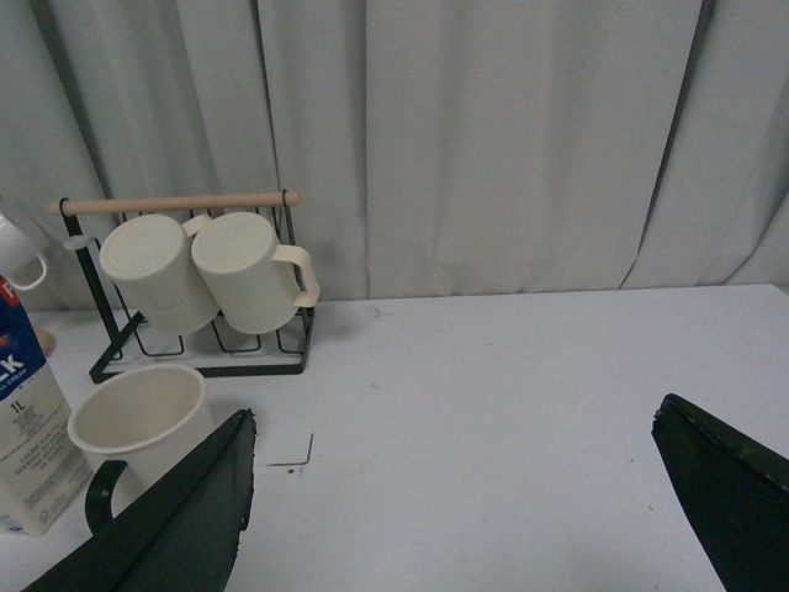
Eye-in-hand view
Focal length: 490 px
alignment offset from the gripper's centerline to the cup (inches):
left: 8.6; down: 8.4
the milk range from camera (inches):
13.6
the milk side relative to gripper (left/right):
left
